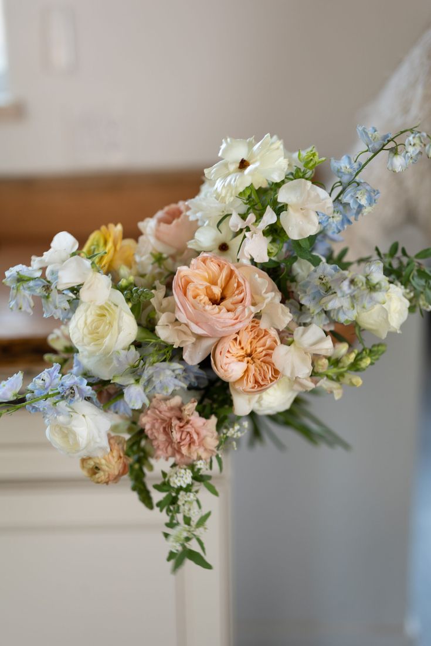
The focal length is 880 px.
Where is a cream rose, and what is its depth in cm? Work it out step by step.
Position in the image: (103, 326)
Endpoints: (73, 342), (131, 312)
Apparent span = sqrt((131 - 73)**2 + (342 - 312)**2) = 65 px
True span ~ 5.7 cm
Depth = focal length * true span / apparent span = 880 * 5.7 / 65 = 77.2 cm
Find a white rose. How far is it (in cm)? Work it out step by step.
Position in the image: (265, 399)
Endpoints: (233, 406), (298, 391)
Apparent span = sqrt((298 - 233)**2 + (406 - 391)**2) = 67 px
True span ~ 6.3 cm
Depth = focal length * true span / apparent span = 880 * 6.3 / 67 = 82.7 cm
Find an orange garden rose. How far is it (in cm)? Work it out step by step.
Position in the image: (211, 296)
Endpoints: (189, 266), (237, 331)
Apparent span = sqrt((237 - 189)**2 + (331 - 266)**2) = 81 px
True span ~ 7.0 cm
Depth = focal length * true span / apparent span = 880 * 7.0 / 81 = 76.0 cm
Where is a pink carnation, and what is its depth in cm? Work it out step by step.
Position in the image: (179, 430)
Endpoints: (146, 409), (214, 453)
Apparent span = sqrt((214 - 146)**2 + (453 - 409)**2) = 81 px
True span ~ 7.4 cm
Depth = focal length * true span / apparent span = 880 * 7.4 / 81 = 80.4 cm
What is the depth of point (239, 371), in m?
0.779
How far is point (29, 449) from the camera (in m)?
0.956
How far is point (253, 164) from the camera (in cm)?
76.8
